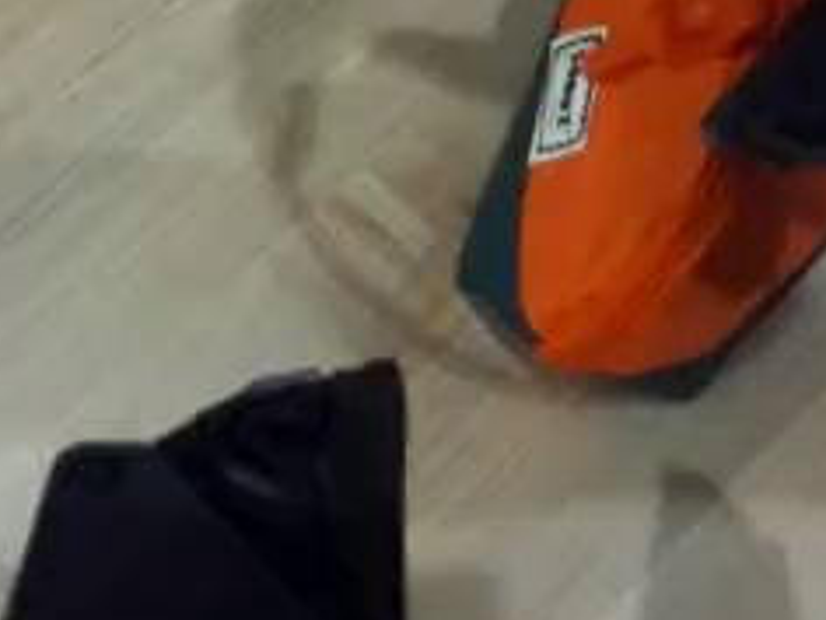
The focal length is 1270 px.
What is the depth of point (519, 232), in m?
0.343
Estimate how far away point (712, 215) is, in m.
0.290
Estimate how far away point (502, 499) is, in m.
0.348
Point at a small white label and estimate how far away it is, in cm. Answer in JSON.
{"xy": [565, 110], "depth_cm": 33.8}
